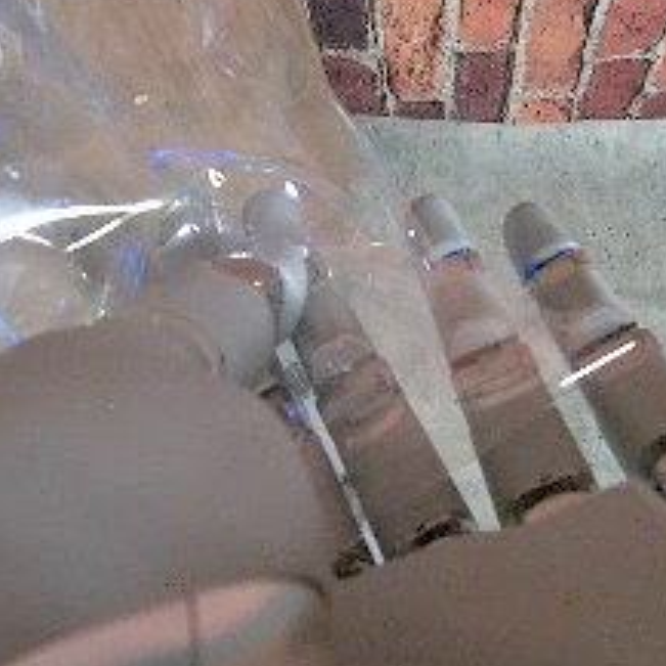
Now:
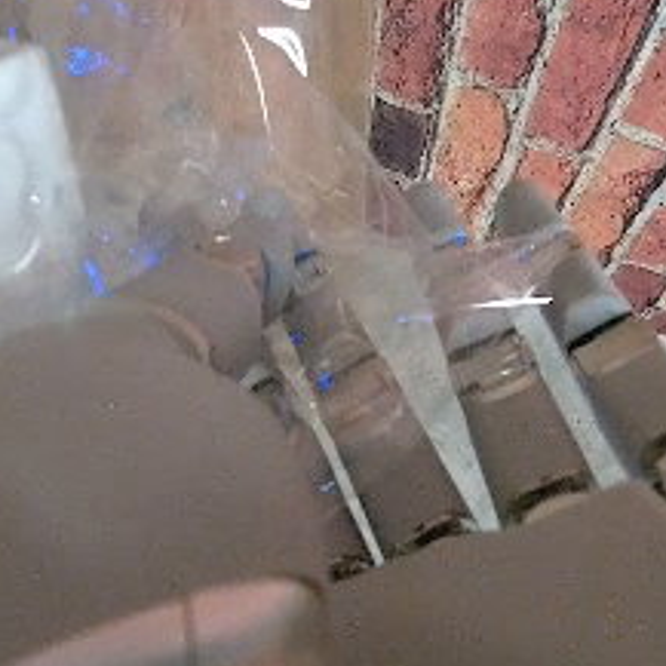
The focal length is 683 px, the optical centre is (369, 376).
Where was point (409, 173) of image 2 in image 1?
[361, 45]
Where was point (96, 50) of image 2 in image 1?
out of view
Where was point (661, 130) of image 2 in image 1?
out of view
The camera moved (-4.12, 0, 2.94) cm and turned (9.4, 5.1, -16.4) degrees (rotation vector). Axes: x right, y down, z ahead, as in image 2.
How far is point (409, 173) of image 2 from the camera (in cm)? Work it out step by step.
In image 1: (361, 45)
Lens distortion: small, but non-square pixels can throw off triangulation
Estimated depth ~ 69.3 cm
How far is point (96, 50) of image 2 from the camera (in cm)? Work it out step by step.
In image 1: out of view, so can't triangulate
Estimated depth ~ 20.1 cm
